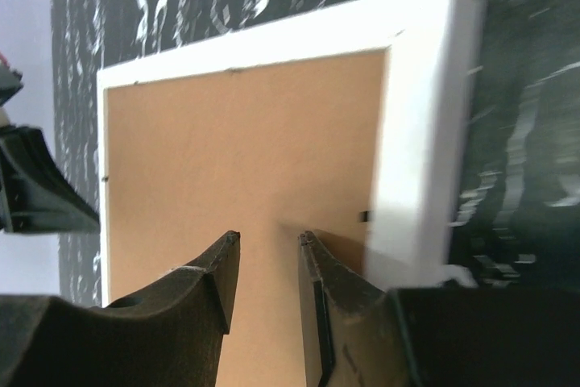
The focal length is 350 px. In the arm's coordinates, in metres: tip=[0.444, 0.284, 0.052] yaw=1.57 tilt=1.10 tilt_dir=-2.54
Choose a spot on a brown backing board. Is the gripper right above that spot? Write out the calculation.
Brown backing board: pixel (242, 145)
Where the gripper would land: (299, 233)
Error right in the picture ~ -0.040 m
Error up in the picture ~ 0.044 m
Picture right, in the arm's axes = (cos(yaw), sin(yaw)) = (cos(1.57), sin(1.57)) = (0.001, 1.000)
Picture up, in the arm's axes = (-sin(yaw), cos(yaw)) = (-1.000, 0.001)
Move = error right * picture right + error up * picture up = -0.040 * (0.001, 1.000) + 0.044 * (-1.000, 0.001) = (-0.044, -0.040) m
Target = tip + move = (0.444, 0.284) + (-0.044, -0.040) = (0.400, 0.244) m
Distance to move = sqrt((-0.044)**2 + (-0.040)**2) = 0.059 m
Lined up (within 0.02 m)? 0.059 >= 0.02, so no
